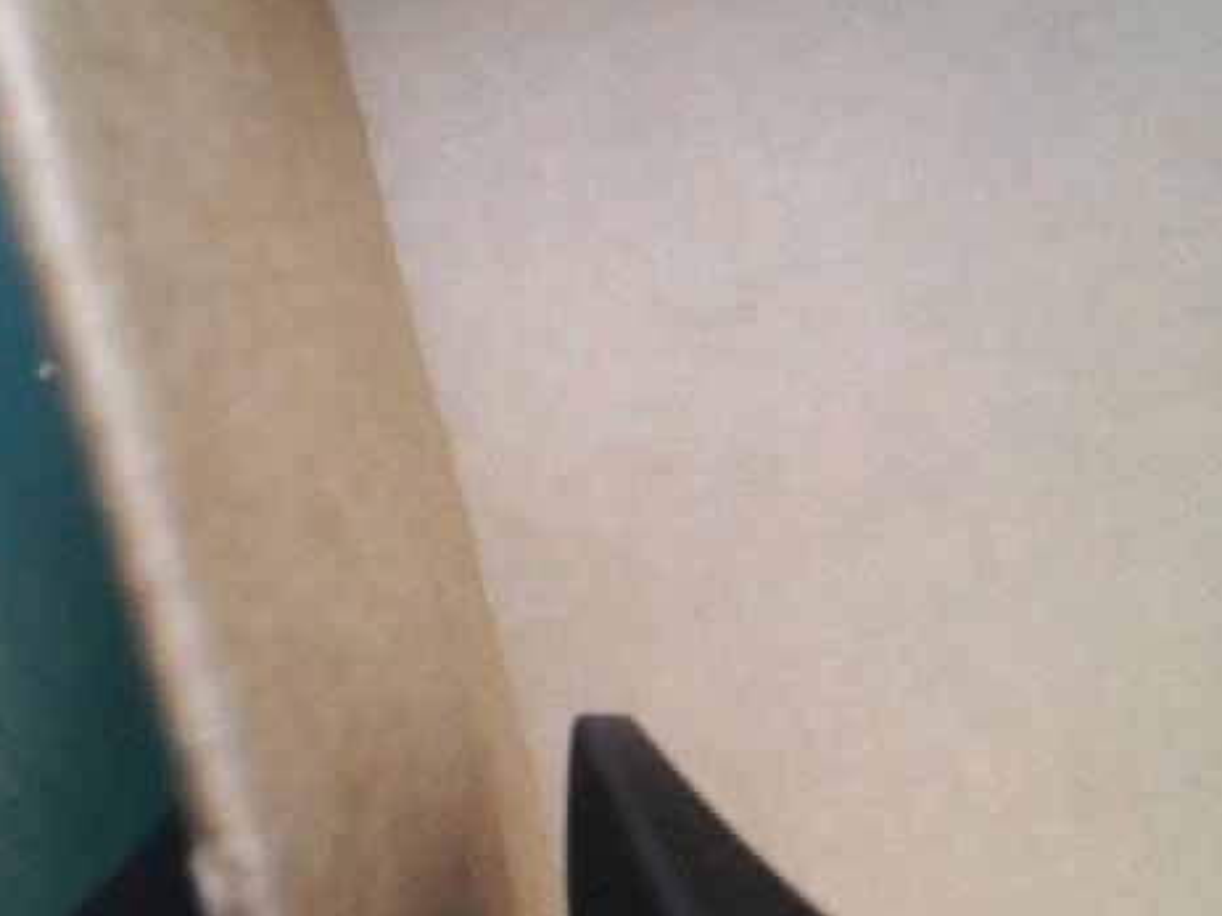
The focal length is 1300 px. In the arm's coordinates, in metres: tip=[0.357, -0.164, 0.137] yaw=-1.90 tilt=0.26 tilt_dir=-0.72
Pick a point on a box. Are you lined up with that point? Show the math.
Box: pixel (724, 326)
Going straight down, the gripper lands at: (400, 664)
Gap right in the picture ~ 0.042 m
Gap up in the picture ~ 0.043 m
Picture right, in the arm's axes = (cos(yaw), sin(yaw)) = (cos(-1.90), sin(-1.90)) = (-0.323, -0.946)
Picture up, in the arm's axes = (-sin(yaw), cos(yaw)) = (0.946, -0.323)
Move = gap right * picture right + gap up * picture up = 0.042 * (-0.323, -0.946) + 0.043 * (0.946, -0.323) = (0.027, -0.054) m
New position = tip + move = (0.357, -0.164) + (0.027, -0.054) = (0.384, -0.218) m
Distance to move = sqrt(0.027**2 + (-0.054)**2) = 0.060 m
Lined up (within 0.02 m)? 0.060 >= 0.02, so no
